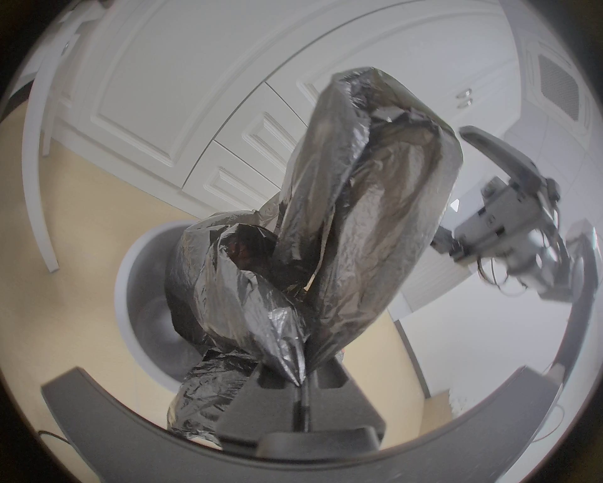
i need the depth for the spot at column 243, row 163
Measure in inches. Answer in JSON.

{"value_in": 16.0}

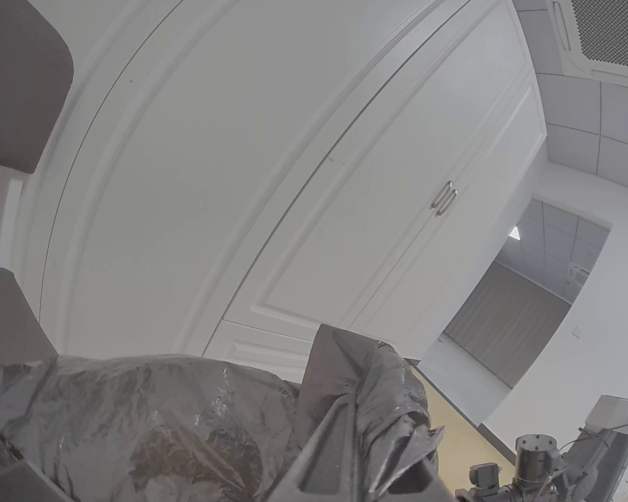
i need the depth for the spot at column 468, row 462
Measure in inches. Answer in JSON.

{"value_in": 41.9}

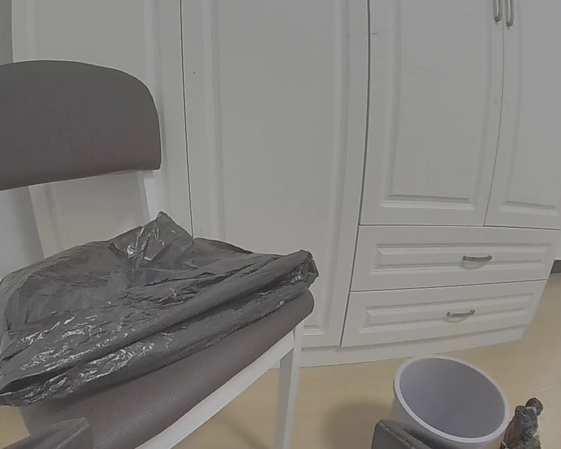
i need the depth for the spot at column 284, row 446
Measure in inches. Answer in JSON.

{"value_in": 20.8}

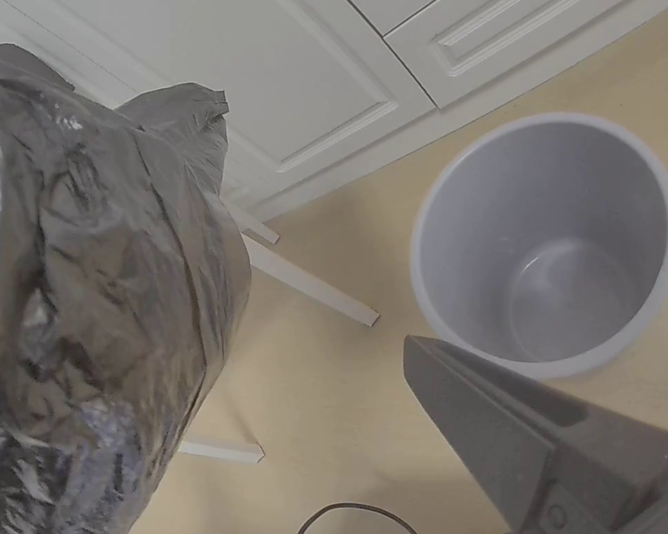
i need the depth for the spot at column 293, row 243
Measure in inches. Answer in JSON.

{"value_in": 34.1}

